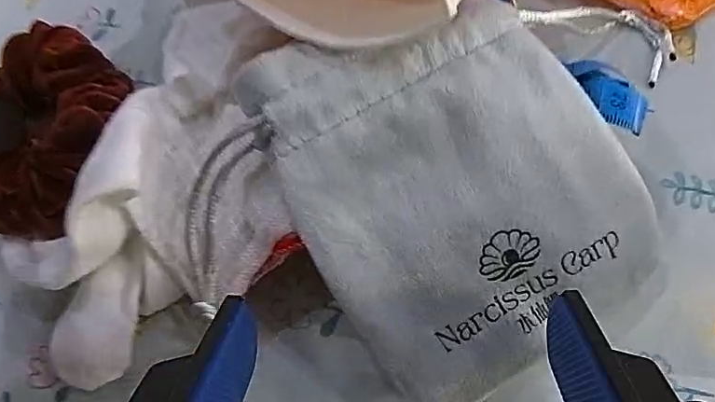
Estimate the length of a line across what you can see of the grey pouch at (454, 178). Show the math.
Physical size ~ 7.2 cm
Endpoints: (314, 261), (588, 100)
Size in pixels = sqrt((588 - 314)**2 + (261 - 100)**2) = 318 px
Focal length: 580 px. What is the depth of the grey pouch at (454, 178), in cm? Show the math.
Depth = focal length * physical size / size in pixels = 580 * 7.2 / 318 = 13.1 cm
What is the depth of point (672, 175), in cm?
15.7
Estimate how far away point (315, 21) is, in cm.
13.0
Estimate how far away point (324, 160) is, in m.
0.124
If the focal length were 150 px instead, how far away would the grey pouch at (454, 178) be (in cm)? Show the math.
Depth = focal length * physical size / size in pixels = 150 * 7.2 / 318 = 3.4 cm
